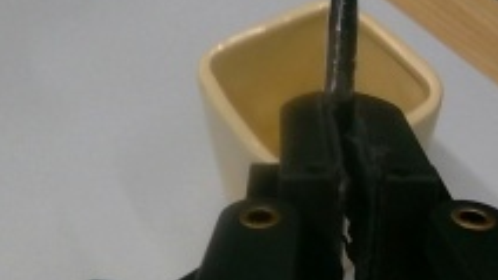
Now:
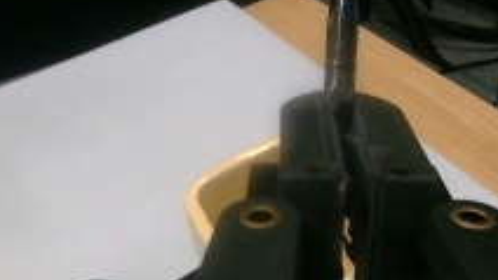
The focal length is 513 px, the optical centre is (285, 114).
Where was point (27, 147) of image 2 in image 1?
[38, 32]
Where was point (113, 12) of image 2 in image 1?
out of view
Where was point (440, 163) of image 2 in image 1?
[456, 62]
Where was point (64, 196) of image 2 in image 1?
[77, 80]
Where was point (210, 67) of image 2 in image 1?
out of view
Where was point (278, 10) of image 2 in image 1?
out of view
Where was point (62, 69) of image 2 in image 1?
out of view
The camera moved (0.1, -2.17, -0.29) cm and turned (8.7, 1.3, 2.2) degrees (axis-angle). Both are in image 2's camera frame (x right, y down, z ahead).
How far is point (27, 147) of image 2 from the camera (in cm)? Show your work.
Same point in image 1: (38, 32)
Lens distortion: small
With the camera's turn undone = (38, 32) rotated by (-8.7, -1.3, -2.2) degrees = (25, 120)
Shift in y = 120 - 147 = -27 px
Pixels from centre = 120 - 114 = 6 px
Depth = (focal length × move down - pixels from centre × move ahead) / shift = (513 × (-2.17) - 6 × (-0.29)) / (-27) = (-1113.21 - (-1.74)) / (-27) = -1111.47 / (-27) = 41.2 cm
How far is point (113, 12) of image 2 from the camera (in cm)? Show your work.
Same point in image 1: out of view, so can't triangulate
Depth by eye ≈ 79.0 cm
